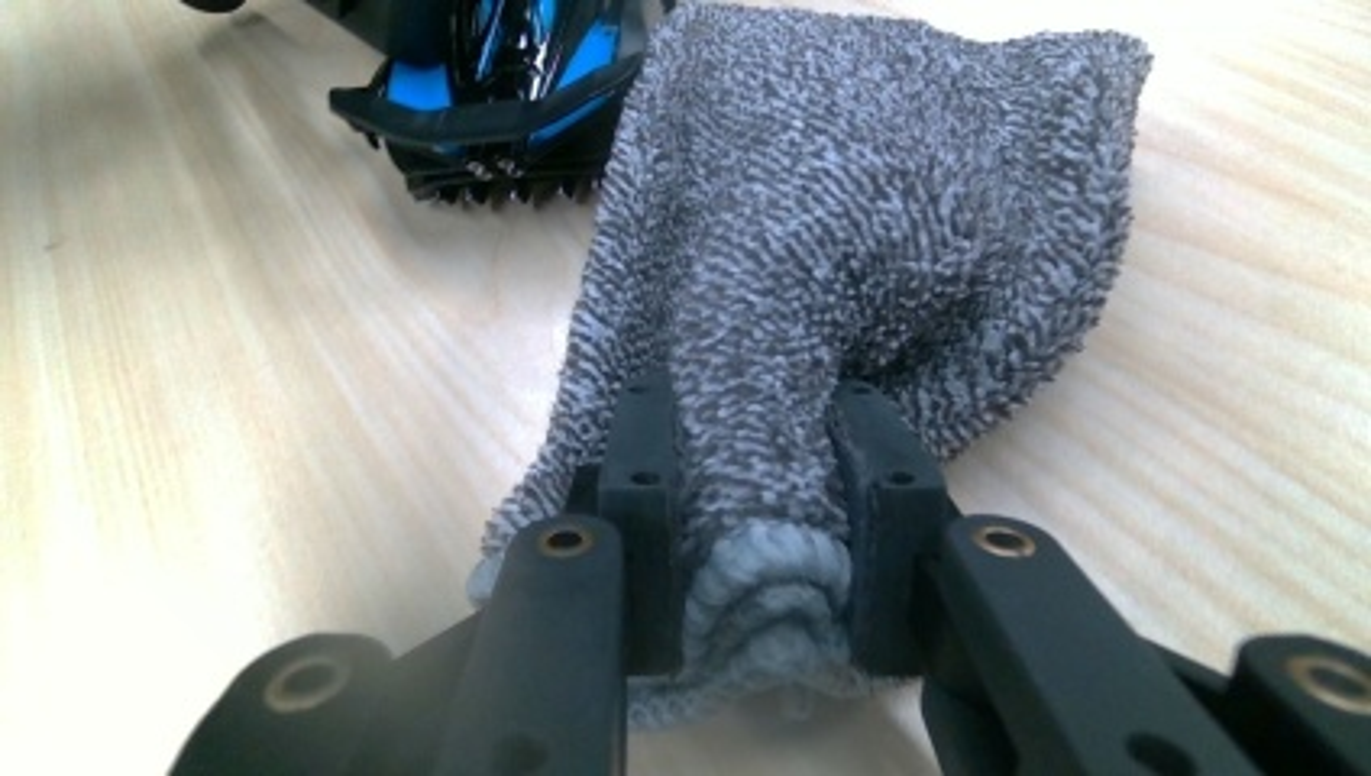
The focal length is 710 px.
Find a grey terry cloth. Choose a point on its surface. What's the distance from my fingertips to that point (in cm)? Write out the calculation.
Where the fingertips would meet: pixel (740, 428), depth ≈ 11.2 cm
Grey terry cloth: pixel (864, 221), depth ≈ 8.9 cm
Forward = object depth − fingertip depth = 8.9 − 11.2 = -2.3 cm
Right of the fingertips ≈ 1.4 cm
Down from the fingertips ≈ -2.7 cm
Total distance = √(forward² + right² + down²) = √((-2.3)² + 1.4² + (-2.7)²) = 3.8 cm
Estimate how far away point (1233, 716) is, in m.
0.055
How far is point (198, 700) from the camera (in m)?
0.118
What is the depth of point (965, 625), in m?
0.061
